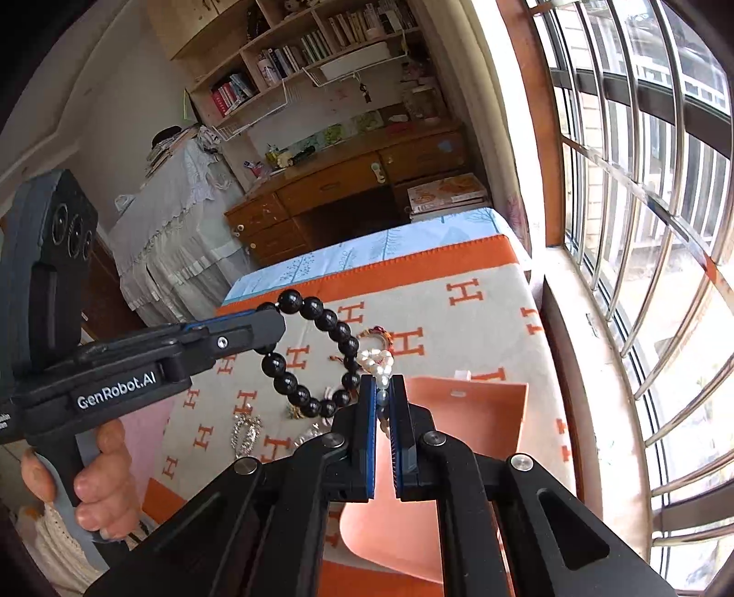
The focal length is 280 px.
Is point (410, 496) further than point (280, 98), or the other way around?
point (280, 98)

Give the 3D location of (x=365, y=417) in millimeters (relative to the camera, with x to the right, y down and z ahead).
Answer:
(-5, 35, 93)

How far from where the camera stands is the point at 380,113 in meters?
1.282

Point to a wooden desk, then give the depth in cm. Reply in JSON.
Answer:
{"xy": [348, 184], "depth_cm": 111.5}

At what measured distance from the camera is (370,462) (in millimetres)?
78

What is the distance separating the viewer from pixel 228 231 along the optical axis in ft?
4.557

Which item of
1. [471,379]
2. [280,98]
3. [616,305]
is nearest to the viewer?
[471,379]

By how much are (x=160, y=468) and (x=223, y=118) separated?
166.7 cm

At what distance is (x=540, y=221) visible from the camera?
2.467 ft

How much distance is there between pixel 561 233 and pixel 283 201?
3.916ft

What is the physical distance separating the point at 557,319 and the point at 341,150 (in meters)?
1.175

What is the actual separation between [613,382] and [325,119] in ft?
5.877

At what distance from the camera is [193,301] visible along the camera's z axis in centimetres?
158.4

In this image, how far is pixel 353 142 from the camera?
4.061 feet

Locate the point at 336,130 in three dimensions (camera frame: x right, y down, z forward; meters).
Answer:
(-0.250, -1.088, 1.382)

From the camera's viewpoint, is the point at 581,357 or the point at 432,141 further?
the point at 432,141

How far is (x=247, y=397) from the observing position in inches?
16.20

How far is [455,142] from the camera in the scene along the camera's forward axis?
926 mm
